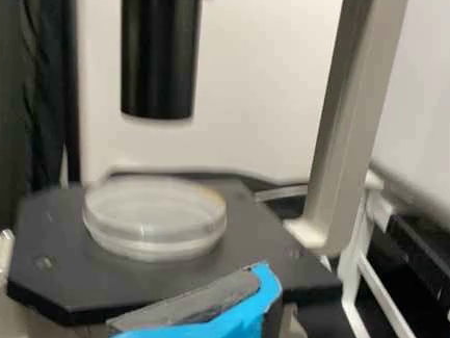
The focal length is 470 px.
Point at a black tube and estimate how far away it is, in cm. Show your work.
Pixel: (161, 57)
Edge pixels: (122, 49), (195, 49)
Span in pixels = 195 − 122 = 73 px
Actual span ≈ 4.2 cm
Distance = focal length × actual span ÷ span in pixels = 470 × 4.2 ÷ 73 = 27.0 cm
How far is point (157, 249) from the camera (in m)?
0.27
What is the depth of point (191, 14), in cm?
25.8
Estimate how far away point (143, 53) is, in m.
0.26
